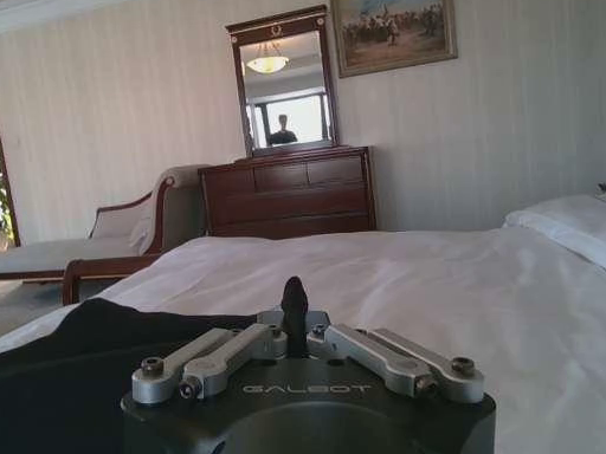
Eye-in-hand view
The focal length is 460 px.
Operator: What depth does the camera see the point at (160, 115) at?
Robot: 12.0ft
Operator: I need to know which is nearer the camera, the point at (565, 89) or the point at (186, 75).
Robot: The point at (565, 89)
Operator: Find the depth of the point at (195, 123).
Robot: 11.8ft
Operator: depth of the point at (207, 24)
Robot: 11.3ft
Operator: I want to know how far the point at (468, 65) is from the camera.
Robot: 10.3ft
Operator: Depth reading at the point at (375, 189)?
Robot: 11.2ft
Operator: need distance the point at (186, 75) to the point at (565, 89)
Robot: 8.7ft
